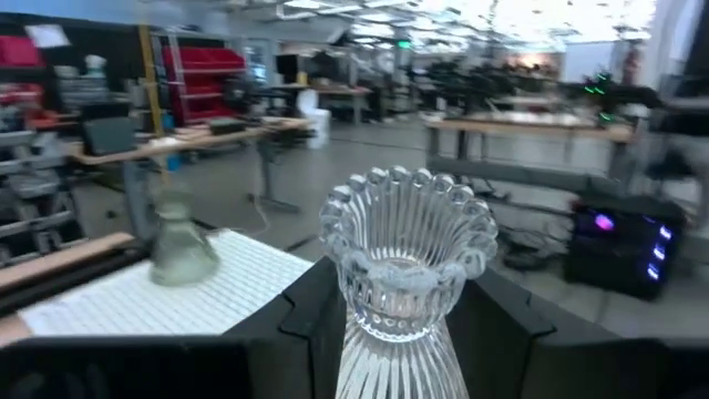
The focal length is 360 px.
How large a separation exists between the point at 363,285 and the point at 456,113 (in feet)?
9.556

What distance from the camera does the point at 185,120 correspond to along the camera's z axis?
470.0 cm

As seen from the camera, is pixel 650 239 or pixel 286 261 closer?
pixel 286 261

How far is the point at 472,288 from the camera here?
0.262ft

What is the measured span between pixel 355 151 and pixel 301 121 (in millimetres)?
1972

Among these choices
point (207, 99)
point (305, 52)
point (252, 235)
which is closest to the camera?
point (252, 235)

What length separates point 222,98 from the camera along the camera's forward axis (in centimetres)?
492.9

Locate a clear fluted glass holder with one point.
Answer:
[404,261]

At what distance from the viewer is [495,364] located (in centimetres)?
7.0

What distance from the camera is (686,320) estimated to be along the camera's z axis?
1733 millimetres

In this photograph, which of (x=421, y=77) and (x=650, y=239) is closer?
(x=650, y=239)

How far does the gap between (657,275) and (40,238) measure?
3.211m

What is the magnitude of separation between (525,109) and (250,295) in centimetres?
268.1

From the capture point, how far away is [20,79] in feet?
5.597

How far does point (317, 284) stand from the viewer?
3.14 inches

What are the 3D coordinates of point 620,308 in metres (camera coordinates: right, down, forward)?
(1.362, 0.549, 1.827)

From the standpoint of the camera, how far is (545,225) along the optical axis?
266.1 cm

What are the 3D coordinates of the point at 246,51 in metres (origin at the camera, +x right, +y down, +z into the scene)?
(-1.540, -2.113, 5.029)
